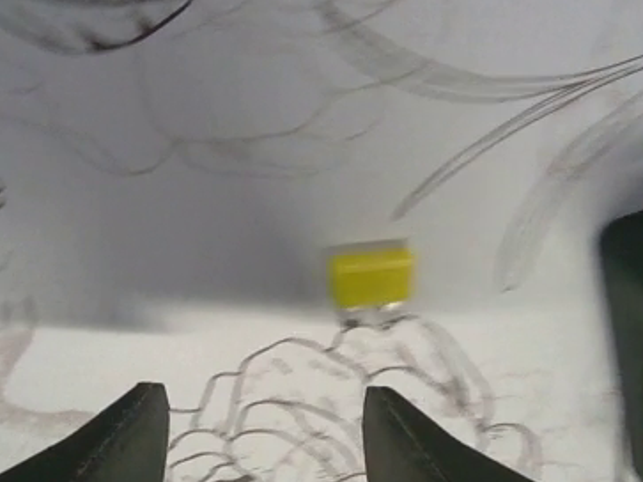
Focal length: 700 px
Operator: fingertips to the tiny yellow plastic fuse located at (369, 275) under 20 mm?
Robot: nope
